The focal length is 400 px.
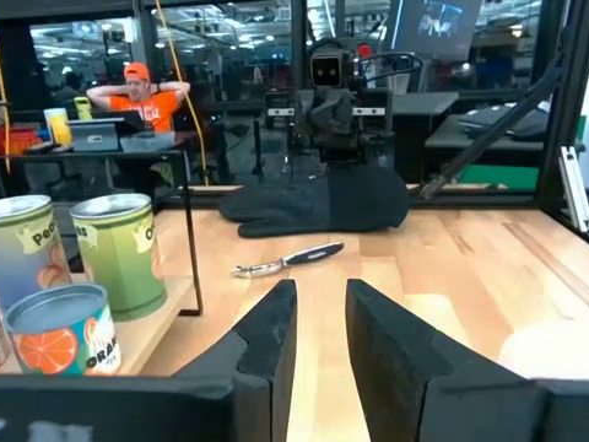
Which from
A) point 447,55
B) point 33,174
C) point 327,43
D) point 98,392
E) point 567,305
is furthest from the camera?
point 33,174

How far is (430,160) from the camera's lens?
1076 millimetres

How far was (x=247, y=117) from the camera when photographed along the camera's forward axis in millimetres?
3617

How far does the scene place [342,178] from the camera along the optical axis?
0.690 meters

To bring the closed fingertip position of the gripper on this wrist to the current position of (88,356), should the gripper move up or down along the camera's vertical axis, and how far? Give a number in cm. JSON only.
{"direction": "down", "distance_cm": 7.0}

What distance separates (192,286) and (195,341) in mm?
57

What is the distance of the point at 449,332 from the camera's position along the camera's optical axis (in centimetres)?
39.3

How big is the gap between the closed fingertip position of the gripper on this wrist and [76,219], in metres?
0.279

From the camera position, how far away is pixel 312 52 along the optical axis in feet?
1.897

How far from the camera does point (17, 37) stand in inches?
141.14

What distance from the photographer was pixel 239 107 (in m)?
3.608

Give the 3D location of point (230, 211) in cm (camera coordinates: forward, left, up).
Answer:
(72.8, 11.9, 1.7)

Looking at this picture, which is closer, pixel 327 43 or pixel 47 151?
pixel 327 43

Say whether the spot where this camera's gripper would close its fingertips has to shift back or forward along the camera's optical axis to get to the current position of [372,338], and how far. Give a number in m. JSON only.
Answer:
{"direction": "back", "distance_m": 0.028}

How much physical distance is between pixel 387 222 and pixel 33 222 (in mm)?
479

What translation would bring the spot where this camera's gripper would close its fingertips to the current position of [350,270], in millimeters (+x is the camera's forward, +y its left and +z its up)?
(417, -66, -45)

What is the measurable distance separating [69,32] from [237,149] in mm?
1897

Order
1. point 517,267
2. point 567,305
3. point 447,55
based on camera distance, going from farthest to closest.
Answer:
1. point 447,55
2. point 517,267
3. point 567,305

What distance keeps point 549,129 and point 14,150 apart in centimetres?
240.6

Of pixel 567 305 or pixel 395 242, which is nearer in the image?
pixel 567 305

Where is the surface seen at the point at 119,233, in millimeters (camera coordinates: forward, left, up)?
(320, 144, -11)

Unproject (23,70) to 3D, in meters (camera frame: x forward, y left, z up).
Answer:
(3.638, 2.549, 1.416)

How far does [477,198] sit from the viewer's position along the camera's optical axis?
75.1 cm

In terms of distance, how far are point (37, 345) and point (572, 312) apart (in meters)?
0.485

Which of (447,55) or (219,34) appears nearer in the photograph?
(447,55)

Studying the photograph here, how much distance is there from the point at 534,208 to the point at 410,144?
41.5 centimetres

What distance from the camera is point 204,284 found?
50.2 centimetres
